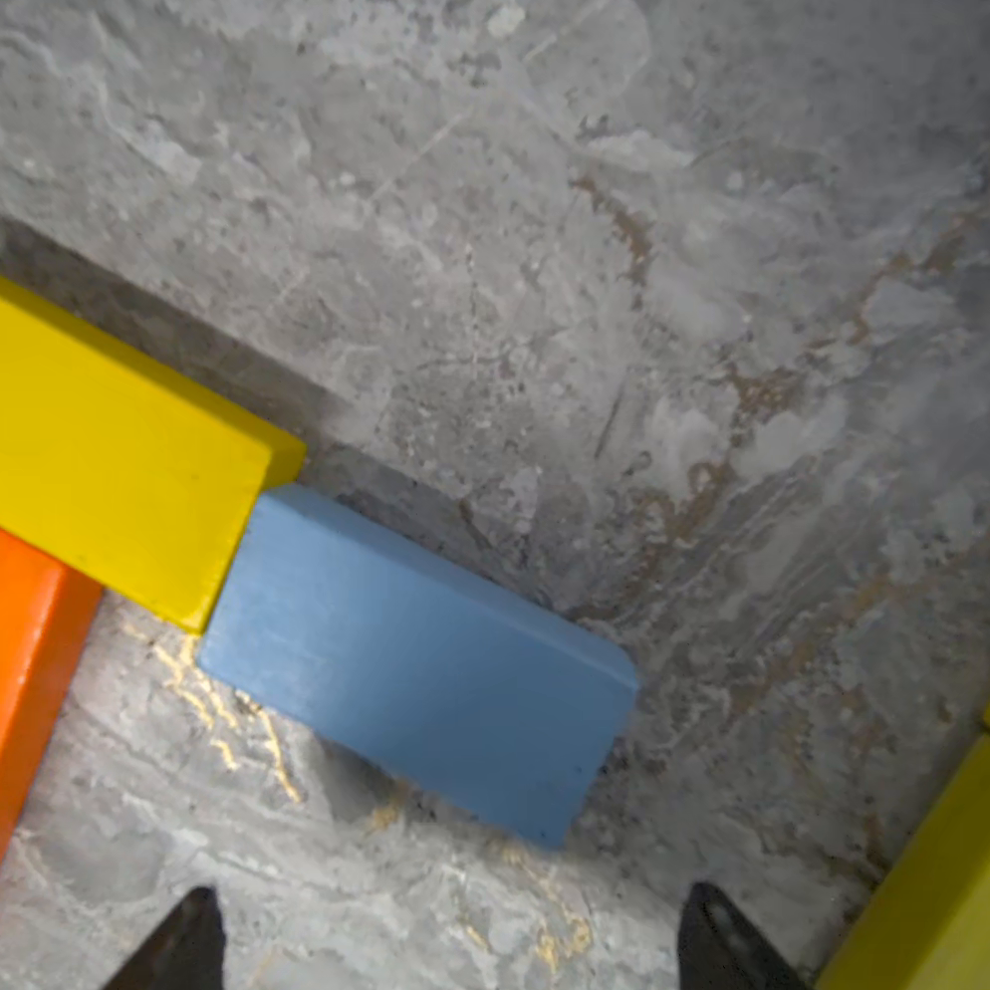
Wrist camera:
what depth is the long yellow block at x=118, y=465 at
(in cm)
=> 9.8 centimetres, roughly.
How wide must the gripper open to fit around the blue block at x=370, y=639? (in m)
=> Looks like 0.030 metres.
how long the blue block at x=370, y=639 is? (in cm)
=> My estimate is 5.9 centimetres.
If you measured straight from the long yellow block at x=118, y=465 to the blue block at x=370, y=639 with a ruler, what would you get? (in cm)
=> Around 4.4 centimetres, point to point.
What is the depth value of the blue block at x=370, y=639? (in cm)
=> The blue block at x=370, y=639 sits about 9.7 centimetres away.
